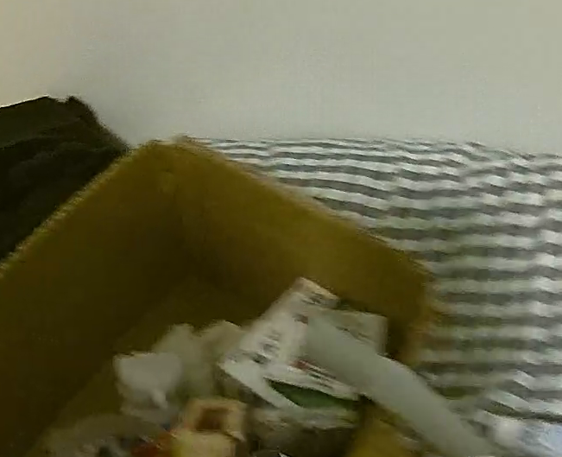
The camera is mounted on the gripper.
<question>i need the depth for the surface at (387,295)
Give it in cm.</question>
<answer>30.1 centimetres</answer>
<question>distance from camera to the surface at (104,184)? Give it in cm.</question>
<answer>33.4 centimetres</answer>
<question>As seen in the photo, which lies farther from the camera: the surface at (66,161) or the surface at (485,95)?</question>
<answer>The surface at (66,161)</answer>
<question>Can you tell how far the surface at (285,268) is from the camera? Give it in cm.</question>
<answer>35.8 centimetres</answer>
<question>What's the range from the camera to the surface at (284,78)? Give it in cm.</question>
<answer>51.5 centimetres</answer>
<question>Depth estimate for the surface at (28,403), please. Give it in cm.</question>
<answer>32.4 centimetres</answer>
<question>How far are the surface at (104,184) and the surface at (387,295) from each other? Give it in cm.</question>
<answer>19.2 centimetres</answer>
